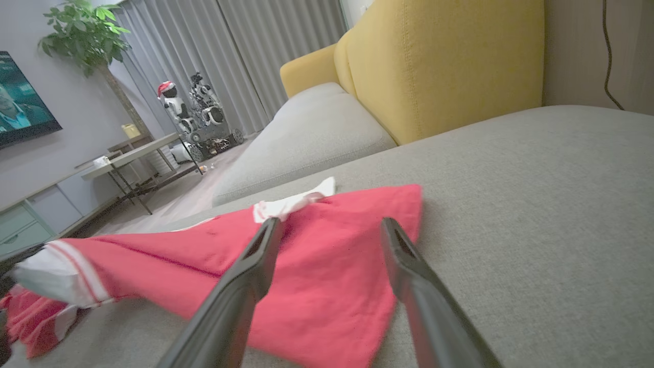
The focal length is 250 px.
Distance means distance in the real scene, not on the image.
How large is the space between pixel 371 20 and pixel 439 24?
0.975 ft

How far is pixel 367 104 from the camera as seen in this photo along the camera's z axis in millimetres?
1076

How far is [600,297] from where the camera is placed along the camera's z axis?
0.152 meters

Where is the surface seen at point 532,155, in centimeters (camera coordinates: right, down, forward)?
(24.4, -5.9, 29.3)

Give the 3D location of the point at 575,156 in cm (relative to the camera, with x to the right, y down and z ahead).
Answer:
(27.4, -5.4, 26.7)

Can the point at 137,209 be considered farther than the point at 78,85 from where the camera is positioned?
No

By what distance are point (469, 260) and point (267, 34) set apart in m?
3.890

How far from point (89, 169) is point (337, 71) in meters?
2.310

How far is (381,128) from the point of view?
75.4 cm

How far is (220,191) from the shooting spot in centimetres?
72.7

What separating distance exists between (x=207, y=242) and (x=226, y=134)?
3464 mm

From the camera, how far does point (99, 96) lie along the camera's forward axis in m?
2.776

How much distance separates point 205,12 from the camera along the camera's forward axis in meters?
3.105

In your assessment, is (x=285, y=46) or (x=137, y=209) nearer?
(x=137, y=209)

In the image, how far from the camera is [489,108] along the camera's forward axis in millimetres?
548

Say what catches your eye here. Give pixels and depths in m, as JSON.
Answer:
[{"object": "low table", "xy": [132, 153], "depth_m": 1.873}, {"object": "garment", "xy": [316, 255], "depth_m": 0.240}, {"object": "yellow backrest", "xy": [434, 66], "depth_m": 0.511}]

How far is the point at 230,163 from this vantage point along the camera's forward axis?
2.560m

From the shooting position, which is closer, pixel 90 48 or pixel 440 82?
pixel 440 82
